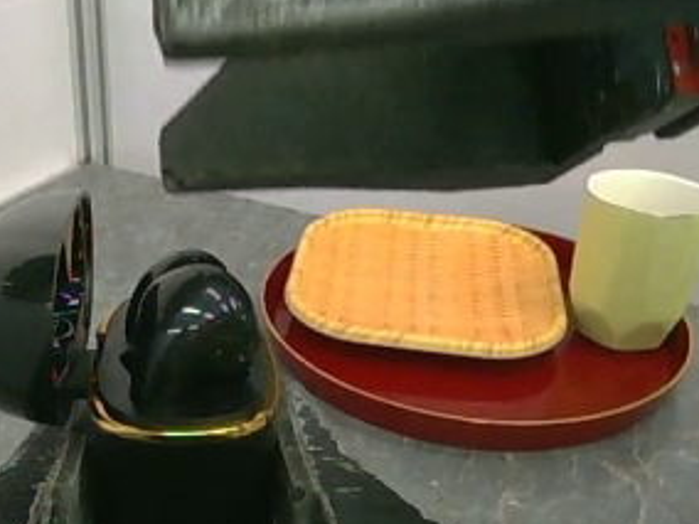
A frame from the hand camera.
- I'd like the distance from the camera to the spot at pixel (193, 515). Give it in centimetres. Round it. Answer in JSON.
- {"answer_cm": 11}
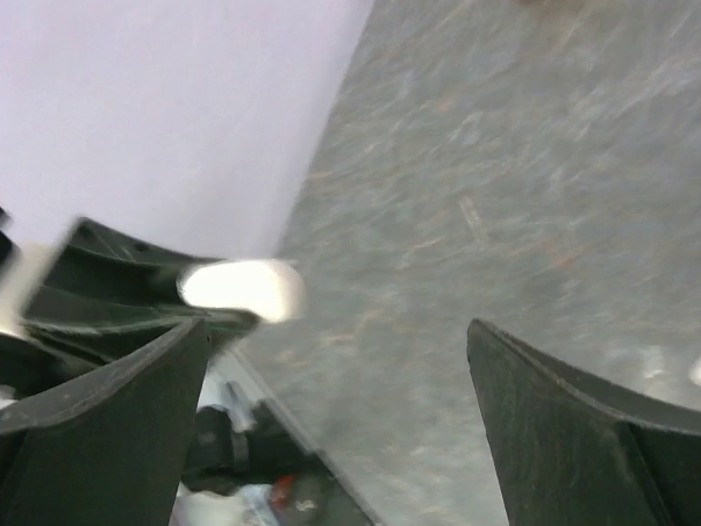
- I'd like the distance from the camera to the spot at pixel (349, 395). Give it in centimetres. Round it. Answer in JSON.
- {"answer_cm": 53}
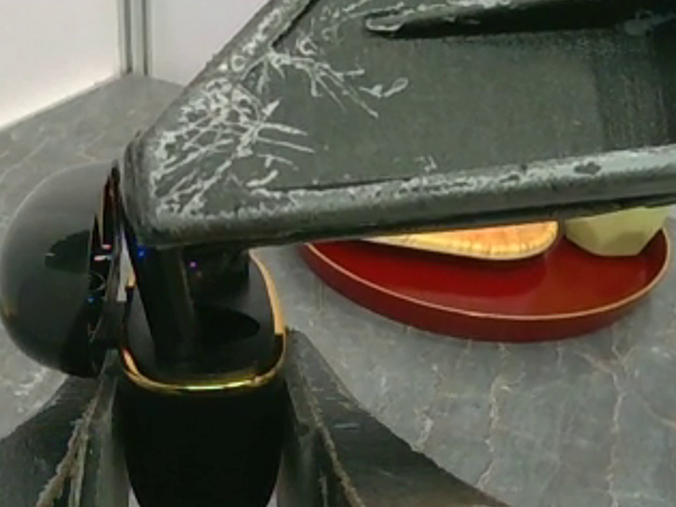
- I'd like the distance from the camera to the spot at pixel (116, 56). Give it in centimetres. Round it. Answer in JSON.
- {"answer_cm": 100}
